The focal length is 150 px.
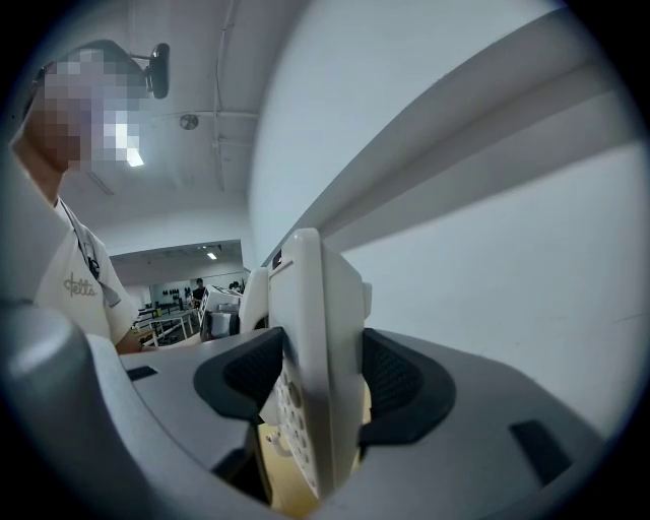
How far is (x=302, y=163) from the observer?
505 millimetres

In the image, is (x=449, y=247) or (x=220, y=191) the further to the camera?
(x=220, y=191)

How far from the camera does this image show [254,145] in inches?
63.59

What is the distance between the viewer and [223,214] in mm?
2567

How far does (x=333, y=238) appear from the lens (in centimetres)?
68.4

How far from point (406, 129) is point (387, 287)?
0.418 meters

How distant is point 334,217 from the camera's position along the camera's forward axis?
0.652 metres

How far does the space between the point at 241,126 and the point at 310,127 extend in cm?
190.5

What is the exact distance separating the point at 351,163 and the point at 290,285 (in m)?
0.324

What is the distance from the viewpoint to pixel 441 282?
315mm

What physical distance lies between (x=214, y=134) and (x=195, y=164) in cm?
81.5

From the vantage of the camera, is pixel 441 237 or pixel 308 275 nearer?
pixel 308 275

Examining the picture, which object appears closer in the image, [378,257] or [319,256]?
[319,256]

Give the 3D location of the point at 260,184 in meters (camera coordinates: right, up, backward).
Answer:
(-0.595, 0.681, -1.296)

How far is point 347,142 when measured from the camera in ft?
0.965

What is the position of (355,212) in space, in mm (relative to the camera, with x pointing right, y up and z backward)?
(115, 162, -539)

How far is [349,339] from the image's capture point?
0.261ft
